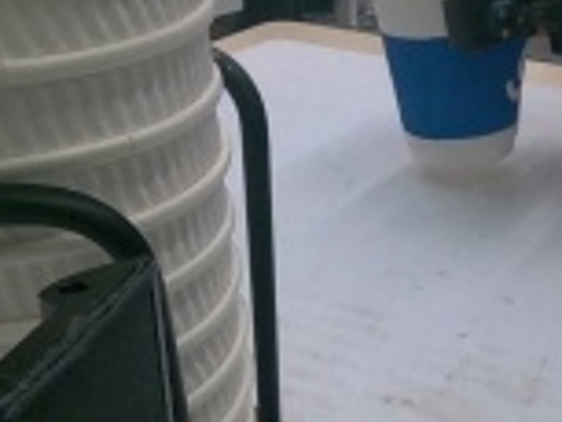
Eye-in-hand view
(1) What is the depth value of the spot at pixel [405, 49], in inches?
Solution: Approximately 15.4 in.
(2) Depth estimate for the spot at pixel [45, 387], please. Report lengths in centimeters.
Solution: 7.5 cm, roughly.
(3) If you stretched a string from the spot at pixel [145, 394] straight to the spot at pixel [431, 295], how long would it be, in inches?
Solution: ~9.5 in
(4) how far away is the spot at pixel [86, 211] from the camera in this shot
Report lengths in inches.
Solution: 5.0 in.
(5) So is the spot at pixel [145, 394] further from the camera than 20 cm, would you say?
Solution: No.
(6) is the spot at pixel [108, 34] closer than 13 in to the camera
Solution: Yes.
